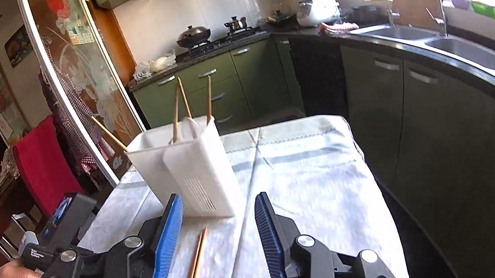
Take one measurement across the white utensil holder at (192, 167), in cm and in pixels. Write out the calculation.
Real span: about 16.2 cm
Edge pixels: (166, 125), (200, 215)
Span in the image = sqrt((200 - 166)^2 + (215 - 125)^2) = 96 px
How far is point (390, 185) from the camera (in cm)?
82.2
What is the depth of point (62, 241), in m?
0.192
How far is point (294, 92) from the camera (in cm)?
175.6
